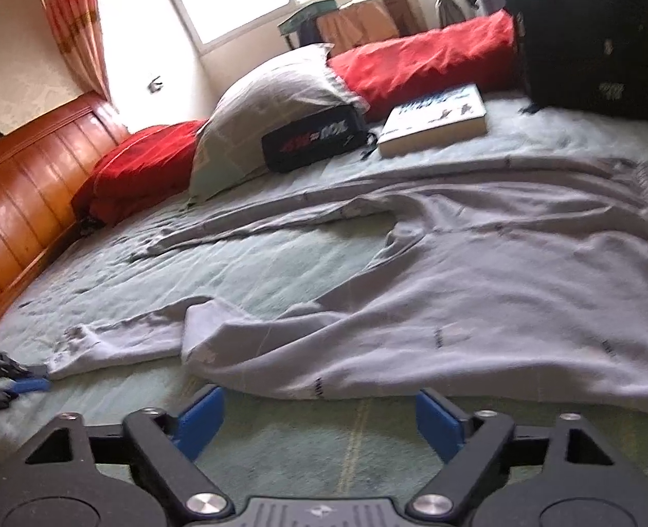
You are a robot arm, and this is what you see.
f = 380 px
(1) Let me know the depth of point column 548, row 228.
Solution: From the viewpoint of this photo, point column 548, row 228 is 28.0 centimeters away.
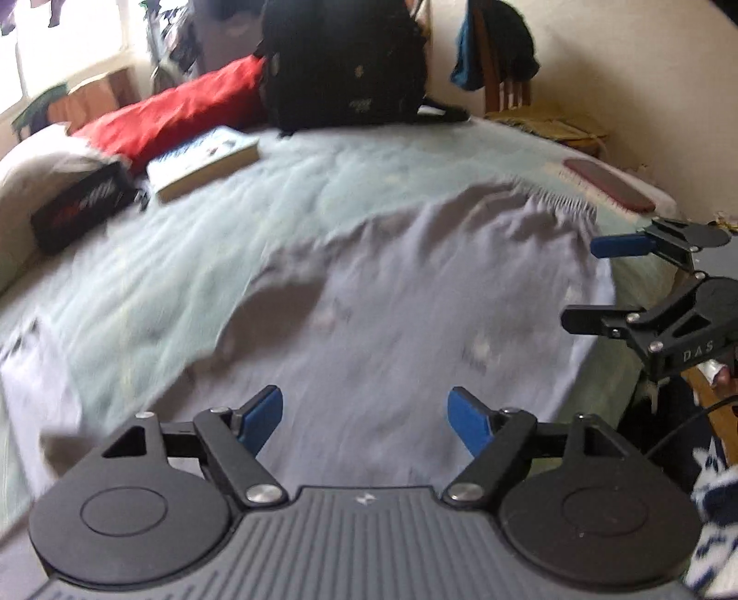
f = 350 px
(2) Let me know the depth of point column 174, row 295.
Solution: From the viewpoint of this photo, point column 174, row 295 is 26.3 centimeters away.
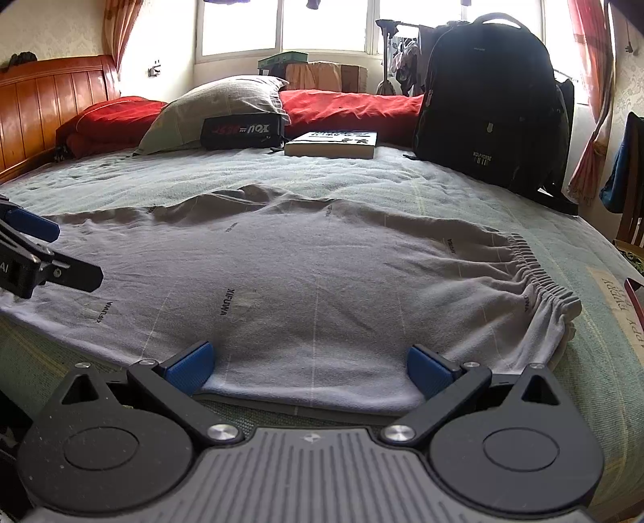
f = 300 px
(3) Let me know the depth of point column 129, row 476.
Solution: From the viewpoint of this photo, point column 129, row 476 is 3.8 centimeters away.
